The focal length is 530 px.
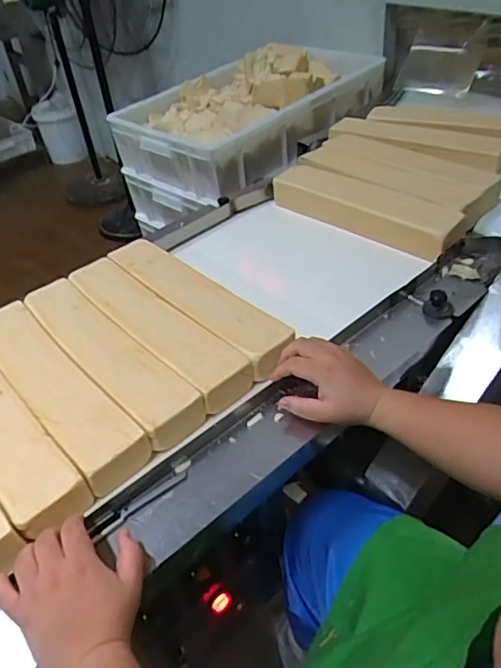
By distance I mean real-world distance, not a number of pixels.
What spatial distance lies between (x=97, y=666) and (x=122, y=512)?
0.162 metres

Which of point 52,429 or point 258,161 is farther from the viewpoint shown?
point 258,161

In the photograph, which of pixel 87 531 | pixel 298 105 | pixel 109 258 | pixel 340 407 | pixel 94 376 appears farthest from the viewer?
pixel 298 105

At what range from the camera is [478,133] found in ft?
3.599

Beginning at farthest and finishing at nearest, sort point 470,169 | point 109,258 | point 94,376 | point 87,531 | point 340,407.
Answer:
1. point 470,169
2. point 109,258
3. point 94,376
4. point 340,407
5. point 87,531

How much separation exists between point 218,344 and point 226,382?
0.194 feet

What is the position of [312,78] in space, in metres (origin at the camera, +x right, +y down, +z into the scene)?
(0.147, -0.605, 1.257)

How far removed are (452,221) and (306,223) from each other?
258 millimetres

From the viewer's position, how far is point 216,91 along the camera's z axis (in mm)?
1393

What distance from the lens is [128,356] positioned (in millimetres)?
690

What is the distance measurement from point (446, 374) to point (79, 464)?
51.4 centimetres

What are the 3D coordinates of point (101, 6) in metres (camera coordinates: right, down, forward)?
(-0.617, -1.349, 2.190)

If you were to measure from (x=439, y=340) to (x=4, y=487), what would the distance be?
1.913 ft

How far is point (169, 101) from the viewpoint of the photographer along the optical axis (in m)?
1.361

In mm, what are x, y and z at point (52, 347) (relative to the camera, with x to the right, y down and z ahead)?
(-268, 18, 716)

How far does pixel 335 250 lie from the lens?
92.3 centimetres

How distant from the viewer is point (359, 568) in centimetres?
62.6

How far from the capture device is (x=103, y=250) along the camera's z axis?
2508 mm

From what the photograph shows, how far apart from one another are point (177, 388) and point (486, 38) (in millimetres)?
1256

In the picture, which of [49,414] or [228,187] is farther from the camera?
[228,187]

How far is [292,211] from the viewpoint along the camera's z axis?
1005 millimetres

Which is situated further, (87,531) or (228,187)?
(228,187)

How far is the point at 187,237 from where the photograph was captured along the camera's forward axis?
96.7 centimetres
